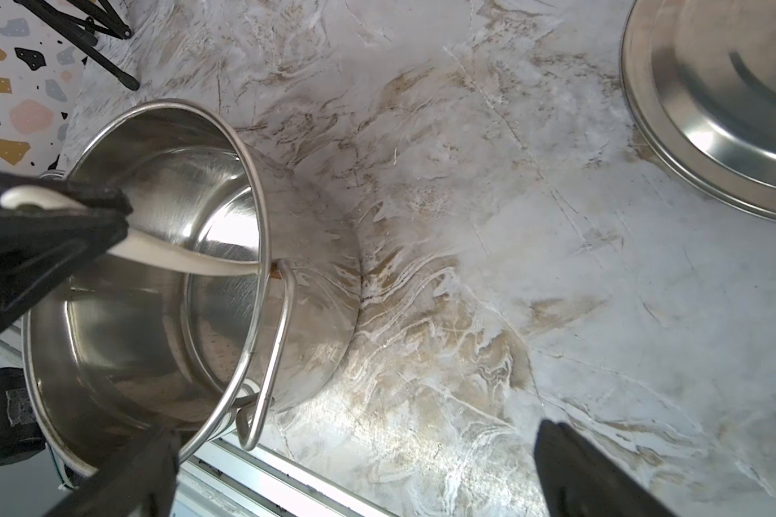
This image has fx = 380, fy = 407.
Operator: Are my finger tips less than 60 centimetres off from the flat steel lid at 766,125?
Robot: Yes
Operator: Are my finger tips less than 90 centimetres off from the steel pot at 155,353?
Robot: Yes
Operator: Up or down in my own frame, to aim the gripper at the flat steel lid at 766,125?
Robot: Up
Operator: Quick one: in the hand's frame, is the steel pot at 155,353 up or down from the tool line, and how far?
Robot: Down 20.5 centimetres
